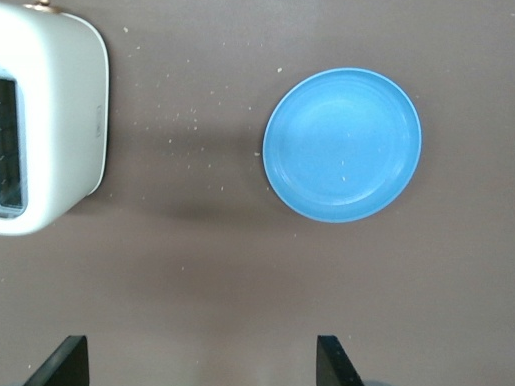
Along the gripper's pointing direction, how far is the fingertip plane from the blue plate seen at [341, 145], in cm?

35 centimetres forward.

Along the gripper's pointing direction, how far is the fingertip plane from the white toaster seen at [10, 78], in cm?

20 centimetres forward.

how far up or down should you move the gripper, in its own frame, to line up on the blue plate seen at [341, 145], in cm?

The TCP, moving up or down in the gripper's own frame to center on the blue plate seen at [341, 145], needs to go 10 centimetres up.

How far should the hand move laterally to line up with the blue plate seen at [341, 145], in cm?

16 centimetres right to line up with the blue plate seen at [341, 145].

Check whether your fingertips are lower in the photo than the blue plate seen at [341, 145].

Yes.

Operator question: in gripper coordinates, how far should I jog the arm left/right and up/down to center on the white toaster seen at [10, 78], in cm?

The in-plane displacement from the gripper axis to the white toaster seen at [10, 78] amounts to 19 centimetres left and 15 centimetres up.

